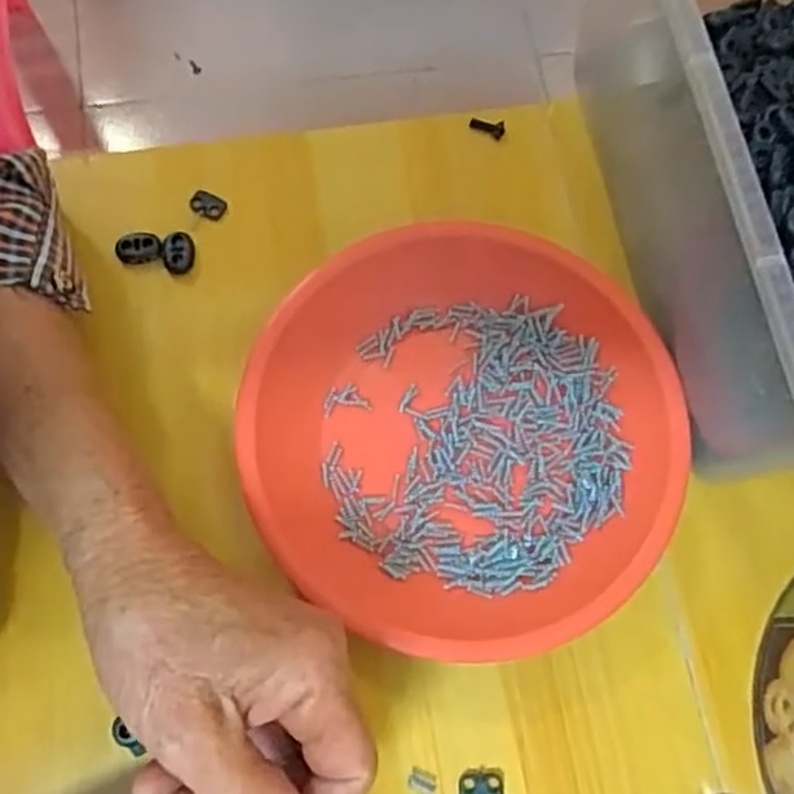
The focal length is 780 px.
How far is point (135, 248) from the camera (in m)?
0.384
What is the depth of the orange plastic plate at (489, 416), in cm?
34.8
